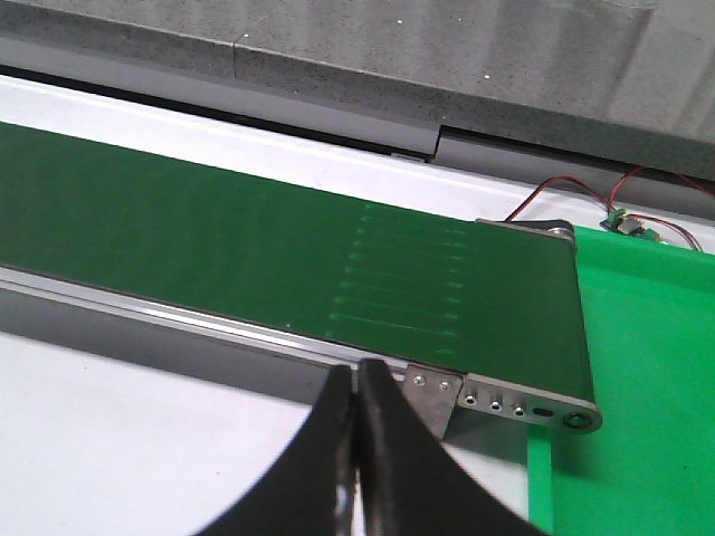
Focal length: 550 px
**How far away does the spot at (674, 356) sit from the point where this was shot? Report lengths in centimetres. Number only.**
43.6

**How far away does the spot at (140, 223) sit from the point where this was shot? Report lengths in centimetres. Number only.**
38.5

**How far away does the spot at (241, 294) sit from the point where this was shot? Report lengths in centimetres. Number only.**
34.9

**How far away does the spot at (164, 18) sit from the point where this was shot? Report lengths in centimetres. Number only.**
58.8

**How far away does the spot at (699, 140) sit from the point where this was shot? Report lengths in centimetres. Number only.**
52.4

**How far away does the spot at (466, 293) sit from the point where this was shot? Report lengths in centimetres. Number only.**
37.2

